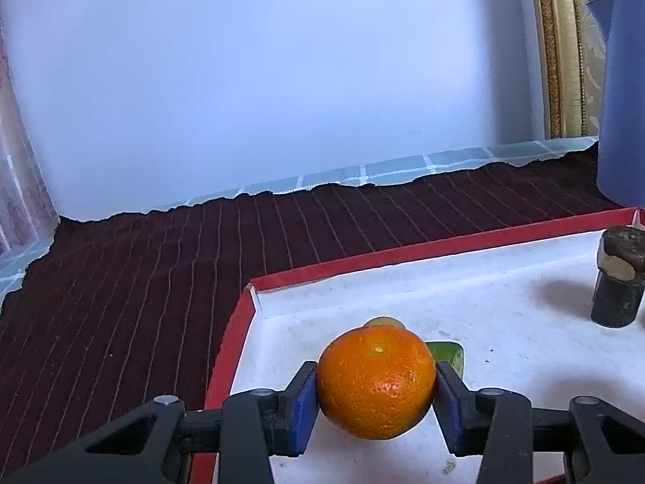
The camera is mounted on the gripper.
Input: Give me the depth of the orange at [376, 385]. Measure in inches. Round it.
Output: 5 inches
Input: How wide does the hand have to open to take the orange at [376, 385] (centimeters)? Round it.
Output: 4 centimeters
